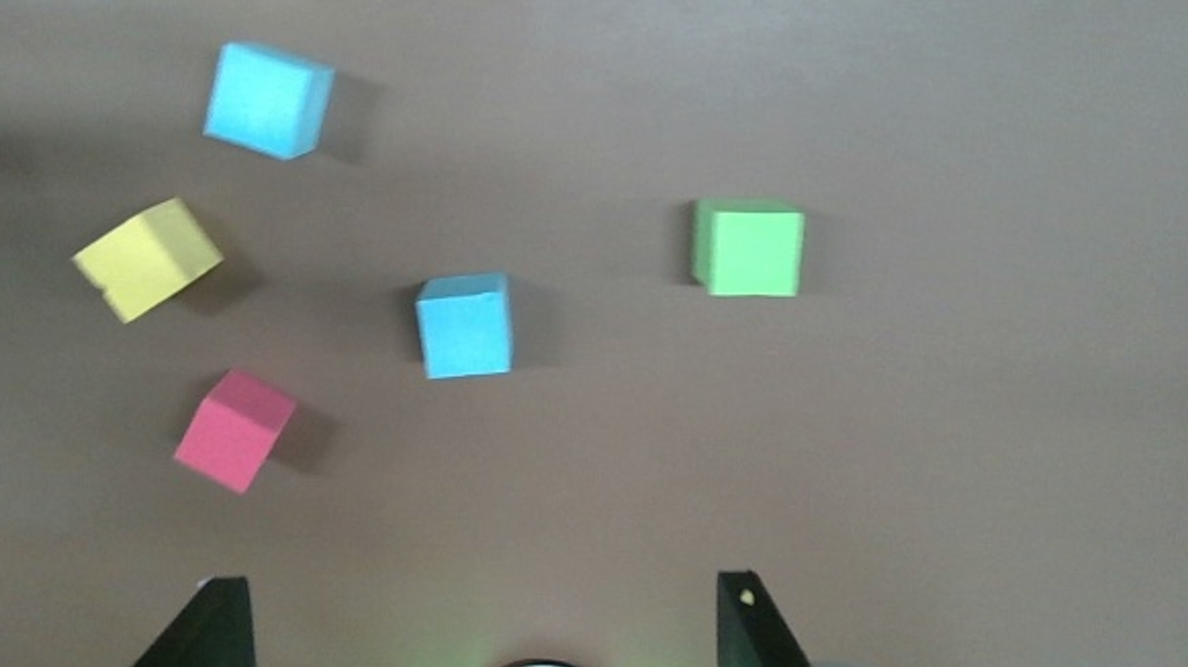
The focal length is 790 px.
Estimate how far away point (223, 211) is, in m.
0.602
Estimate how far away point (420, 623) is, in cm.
70.9
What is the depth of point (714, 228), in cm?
54.3
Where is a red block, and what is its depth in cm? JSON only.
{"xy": [244, 414], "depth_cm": 58.8}
